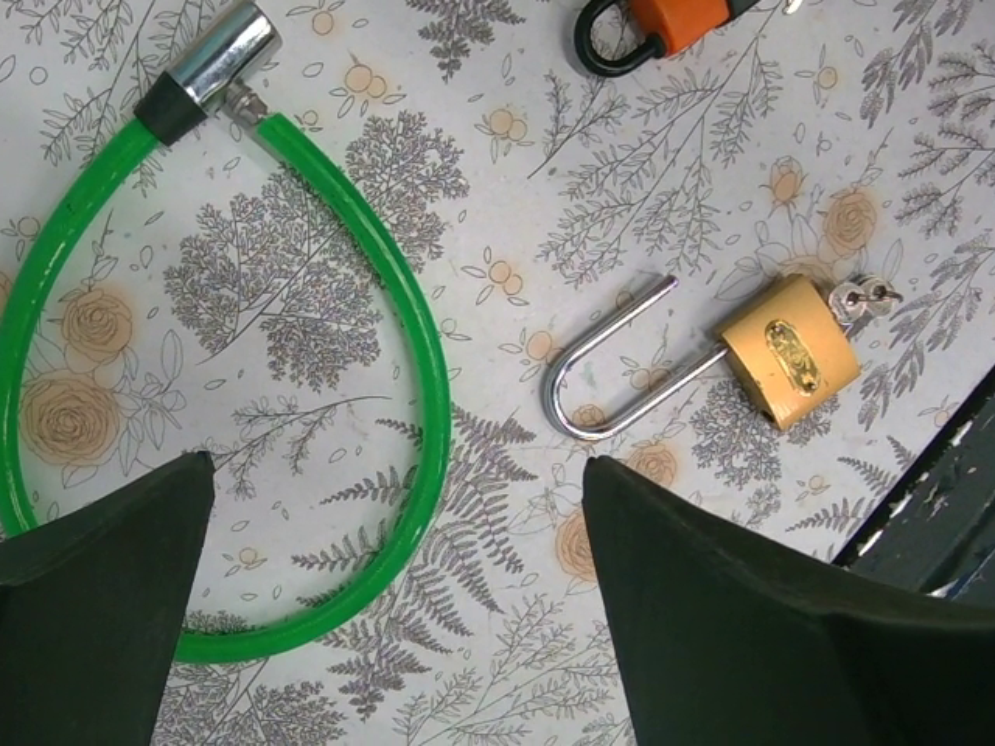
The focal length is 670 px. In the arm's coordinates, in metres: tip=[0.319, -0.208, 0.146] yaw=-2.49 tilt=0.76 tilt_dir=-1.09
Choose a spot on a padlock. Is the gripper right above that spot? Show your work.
Padlock: pixel (785, 345)
Where the gripper would land: (347, 384)
Error right in the picture: about 0.192 m
Error up in the picture: about 0.017 m
Picture right, in the arm's axes = (cos(yaw), sin(yaw)) = (cos(-2.49), sin(-2.49)) = (-0.795, -0.606)
Picture up, in the arm's axes = (-sin(yaw), cos(yaw)) = (0.606, -0.795)
Move = error right * picture right + error up * picture up = 0.192 * (-0.795, -0.606) + 0.017 * (0.606, -0.795) = (-0.142, -0.130) m
Target = tip + move = (0.319, -0.208) + (-0.142, -0.130) = (0.177, -0.338) m
Distance to move = sqrt((-0.142)^2 + (-0.130)^2) = 0.193 m
Lined up (within 0.02 m)? 0.193 >= 0.02, so no
